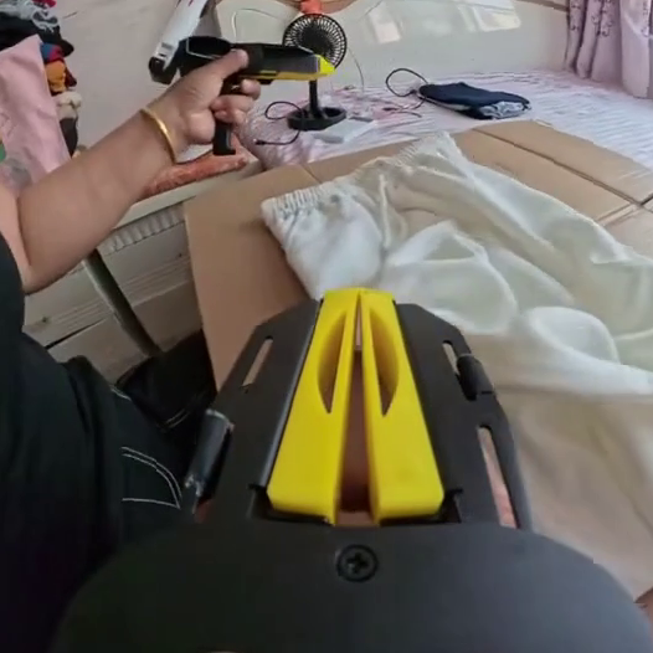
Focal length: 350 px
[INFO] pixel column 530, row 61 distance to camera: 54.9 inches
[INFO] pixel column 598, row 123 distance to camera: 34.4 inches
[INFO] pixel column 466, row 29 distance to camera: 46.9 inches
[INFO] pixel column 587, row 490 distance to camera: 7.8 inches
[INFO] pixel column 238, row 483 distance to camera: 2.6 inches
[INFO] pixel column 415, row 46 distance to camera: 46.4 inches
